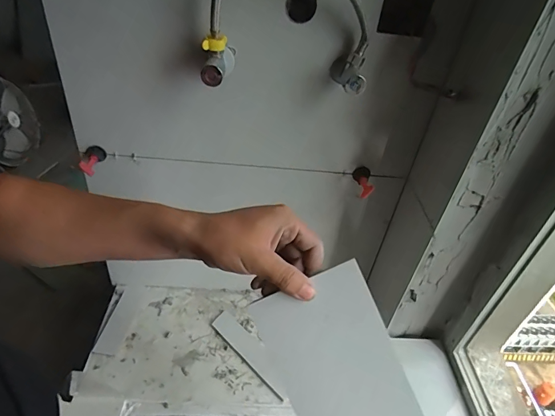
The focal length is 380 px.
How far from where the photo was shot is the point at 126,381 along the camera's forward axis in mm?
729

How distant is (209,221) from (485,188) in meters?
0.434

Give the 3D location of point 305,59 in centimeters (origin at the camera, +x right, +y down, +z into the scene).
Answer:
(4.3, -23.0, 59.3)

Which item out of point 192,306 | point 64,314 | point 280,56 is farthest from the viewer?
point 64,314

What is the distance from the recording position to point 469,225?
2.108 feet

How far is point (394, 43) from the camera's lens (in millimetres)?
573

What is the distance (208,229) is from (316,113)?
13.68 inches

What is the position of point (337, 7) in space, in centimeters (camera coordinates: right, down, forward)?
(8.2, -27.5, 52.5)

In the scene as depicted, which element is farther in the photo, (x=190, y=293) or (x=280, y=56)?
(x=190, y=293)

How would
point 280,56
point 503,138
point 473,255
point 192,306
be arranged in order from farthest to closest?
point 192,306 → point 473,255 → point 280,56 → point 503,138

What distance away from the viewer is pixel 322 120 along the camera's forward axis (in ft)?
2.180

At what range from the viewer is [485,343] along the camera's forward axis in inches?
33.30

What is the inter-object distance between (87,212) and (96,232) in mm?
27

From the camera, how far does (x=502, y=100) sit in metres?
0.508

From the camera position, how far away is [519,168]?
57.0 centimetres

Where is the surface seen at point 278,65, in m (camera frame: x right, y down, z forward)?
(0.001, -0.231, 0.622)

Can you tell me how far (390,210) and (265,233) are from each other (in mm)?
460

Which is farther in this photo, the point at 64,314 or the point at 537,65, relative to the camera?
the point at 64,314

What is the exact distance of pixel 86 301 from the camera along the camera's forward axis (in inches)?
78.47

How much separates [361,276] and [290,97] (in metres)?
0.365

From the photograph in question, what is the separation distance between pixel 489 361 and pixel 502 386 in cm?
5.6

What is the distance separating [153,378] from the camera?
0.742 metres

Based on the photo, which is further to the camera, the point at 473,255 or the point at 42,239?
the point at 473,255
